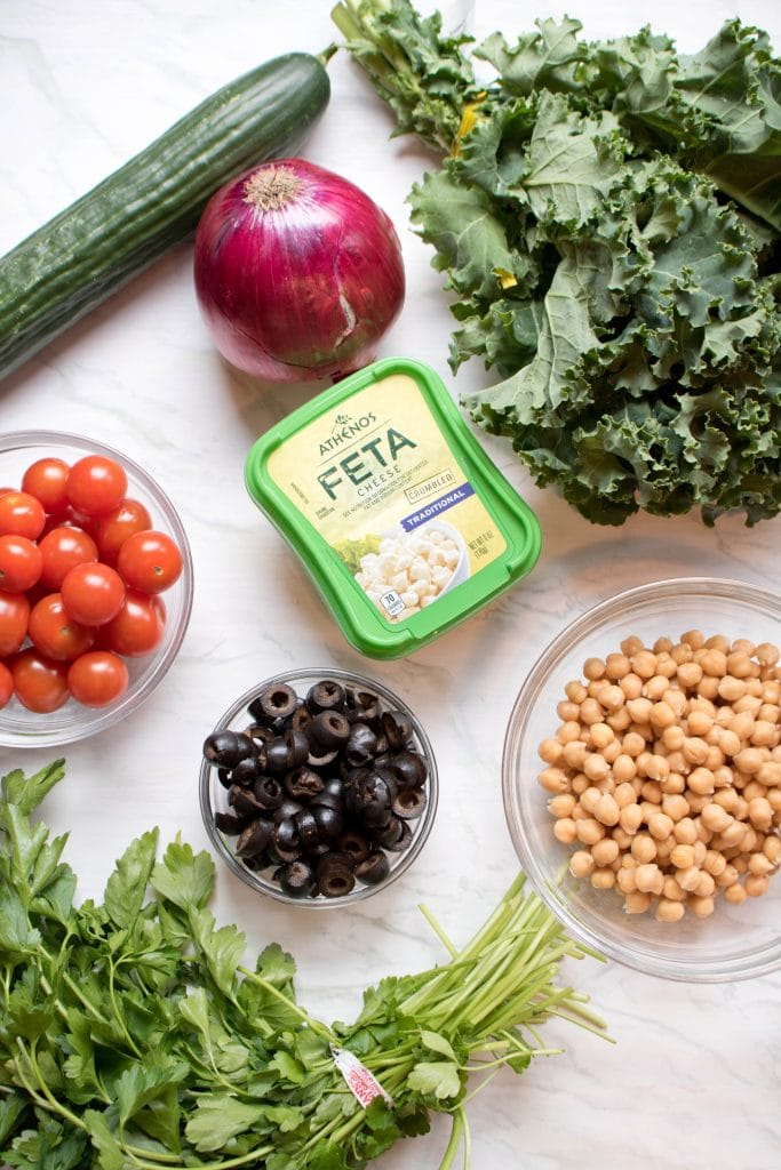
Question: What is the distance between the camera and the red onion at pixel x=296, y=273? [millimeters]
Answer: 702 mm

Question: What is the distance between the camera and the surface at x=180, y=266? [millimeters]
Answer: 769 mm

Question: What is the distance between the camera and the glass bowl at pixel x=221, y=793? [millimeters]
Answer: 740 mm

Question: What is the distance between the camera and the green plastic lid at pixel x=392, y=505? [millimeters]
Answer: 726 mm

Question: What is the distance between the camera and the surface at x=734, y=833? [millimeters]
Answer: 701 mm

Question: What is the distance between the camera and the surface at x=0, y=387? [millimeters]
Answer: 767 mm

